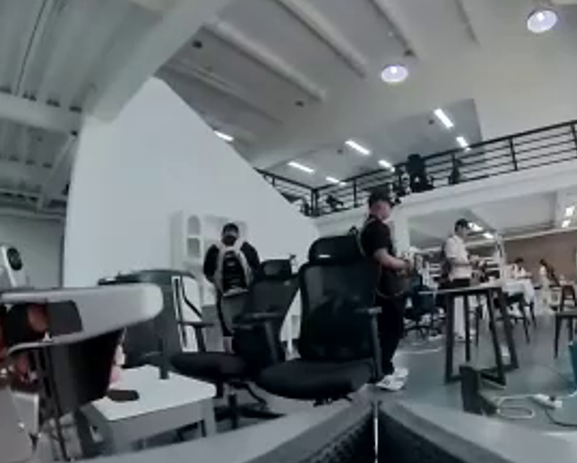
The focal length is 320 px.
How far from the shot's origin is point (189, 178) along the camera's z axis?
185.63 inches

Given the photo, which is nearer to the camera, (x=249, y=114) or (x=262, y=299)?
(x=262, y=299)

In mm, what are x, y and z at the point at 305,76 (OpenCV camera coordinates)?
(323, -4175, 8268)

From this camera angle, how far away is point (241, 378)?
187.2 centimetres

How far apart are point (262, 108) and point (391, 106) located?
386.1cm

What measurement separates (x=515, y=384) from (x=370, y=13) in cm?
738.9

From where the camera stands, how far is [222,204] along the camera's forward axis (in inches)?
201.56

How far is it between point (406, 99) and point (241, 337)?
7.60 meters

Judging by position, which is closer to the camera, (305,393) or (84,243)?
(305,393)

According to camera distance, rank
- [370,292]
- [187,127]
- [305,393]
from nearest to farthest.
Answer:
[305,393], [370,292], [187,127]

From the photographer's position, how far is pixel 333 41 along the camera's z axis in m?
6.81

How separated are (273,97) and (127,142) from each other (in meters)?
6.16

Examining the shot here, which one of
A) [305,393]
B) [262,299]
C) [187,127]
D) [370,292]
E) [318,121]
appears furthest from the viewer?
[318,121]

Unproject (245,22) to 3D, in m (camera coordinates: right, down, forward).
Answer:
(-1.129, -4.530, 6.525)

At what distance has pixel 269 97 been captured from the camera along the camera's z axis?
8.98m

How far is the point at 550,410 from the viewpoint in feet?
4.83

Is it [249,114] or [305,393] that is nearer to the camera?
[305,393]

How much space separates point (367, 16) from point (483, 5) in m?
2.56

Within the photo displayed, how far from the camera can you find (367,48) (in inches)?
283.50

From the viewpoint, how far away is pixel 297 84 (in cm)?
825.4

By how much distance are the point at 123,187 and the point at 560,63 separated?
844.6cm

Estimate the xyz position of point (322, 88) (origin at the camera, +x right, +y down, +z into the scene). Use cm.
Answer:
(85.0, -408.5, 880.7)

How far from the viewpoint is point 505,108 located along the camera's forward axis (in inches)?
231.60
